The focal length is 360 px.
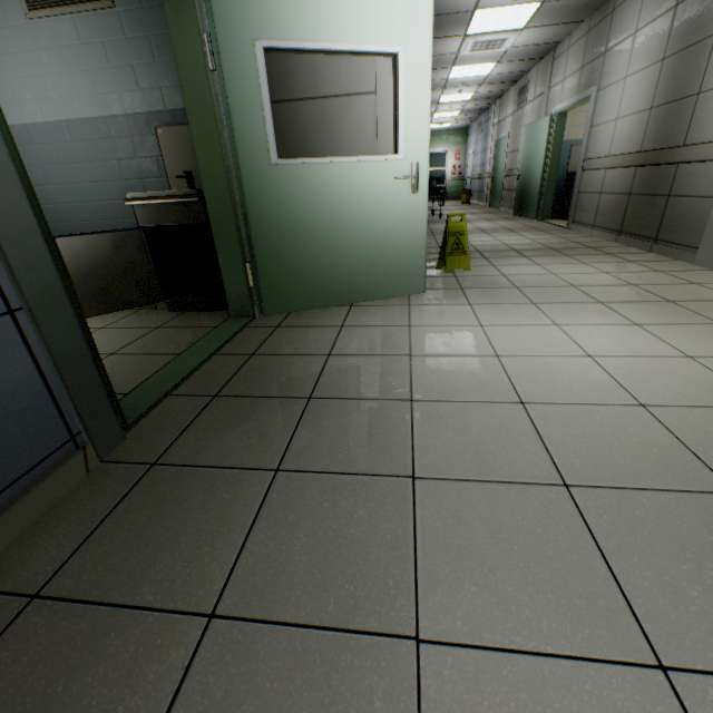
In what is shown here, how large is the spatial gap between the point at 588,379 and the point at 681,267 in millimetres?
3061

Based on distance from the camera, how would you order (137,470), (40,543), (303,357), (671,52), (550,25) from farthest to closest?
(550,25) → (671,52) → (303,357) → (137,470) → (40,543)

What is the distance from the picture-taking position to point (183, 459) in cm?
141

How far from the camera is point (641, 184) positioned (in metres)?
4.64

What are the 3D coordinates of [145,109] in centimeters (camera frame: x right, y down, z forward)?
(-181, -211, 305)

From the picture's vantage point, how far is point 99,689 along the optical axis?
0.76m

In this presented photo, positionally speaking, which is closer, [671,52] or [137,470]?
[137,470]

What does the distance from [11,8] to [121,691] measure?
4.67 m

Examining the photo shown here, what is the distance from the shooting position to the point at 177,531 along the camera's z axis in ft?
3.62

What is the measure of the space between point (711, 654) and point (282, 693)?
2.97 ft

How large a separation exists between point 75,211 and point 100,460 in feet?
10.8

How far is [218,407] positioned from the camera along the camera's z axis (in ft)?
5.71

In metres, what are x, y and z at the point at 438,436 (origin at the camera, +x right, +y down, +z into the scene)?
(0.33, 0.32, 1.45)

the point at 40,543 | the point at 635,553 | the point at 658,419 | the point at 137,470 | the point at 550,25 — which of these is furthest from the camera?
the point at 550,25

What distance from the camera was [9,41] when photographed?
9.71ft

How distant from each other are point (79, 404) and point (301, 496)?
0.90 metres

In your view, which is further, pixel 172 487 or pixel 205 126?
pixel 205 126

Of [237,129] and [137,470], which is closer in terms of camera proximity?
[137,470]

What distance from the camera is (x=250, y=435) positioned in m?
1.53

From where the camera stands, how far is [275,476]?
1.30 m

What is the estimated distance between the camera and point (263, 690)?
2.43 feet

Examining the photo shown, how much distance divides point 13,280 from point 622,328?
308 centimetres

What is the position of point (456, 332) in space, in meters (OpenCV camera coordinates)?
(0.68, -0.16, 2.43)
